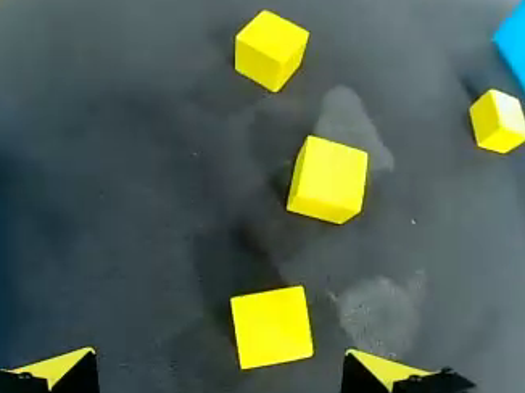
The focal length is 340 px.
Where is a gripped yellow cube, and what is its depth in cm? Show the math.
Position in the image: (272, 321)
Edge pixels: (236, 333), (308, 321)
Apparent size = sqrt((308 - 236)^2 + (333 - 321)^2) = 73 px
Actual size ≈ 3.0 cm
Depth = focal length * actual size / apparent size = 340 * 3.0 / 73 = 14.0 cm
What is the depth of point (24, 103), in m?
0.188
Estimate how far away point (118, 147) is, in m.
0.179
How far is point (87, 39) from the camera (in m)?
0.196
